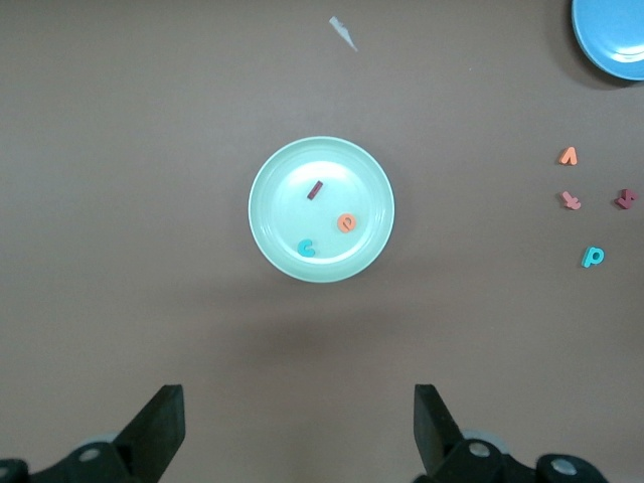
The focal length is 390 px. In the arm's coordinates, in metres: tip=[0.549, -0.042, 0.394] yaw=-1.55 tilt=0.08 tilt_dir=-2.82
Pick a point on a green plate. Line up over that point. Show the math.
Green plate: pixel (320, 209)
Where the gripper would land: (311, 245)
Offset right in the image ≈ 0.015 m
Offset up in the image ≈ 0.049 m
Image right, in the arm's axes = (cos(yaw), sin(yaw)) = (cos(-1.55), sin(-1.55)) = (0.021, -1.000)
Image up, in the arm's axes = (-sin(yaw), cos(yaw)) = (1.000, 0.021)
Move = offset right * image right + offset up * image up = 0.015 * (0.021, -1.000) + 0.049 * (1.000, 0.021) = (0.049, -0.014) m
New position = tip + move = (0.549, -0.042) + (0.049, -0.014) = (0.598, -0.056) m
Length of the move = sqrt(0.049^2 + (-0.014)^2) = 0.051 m
Already lined up (within 0.02 m)? 0.051 >= 0.02, so no
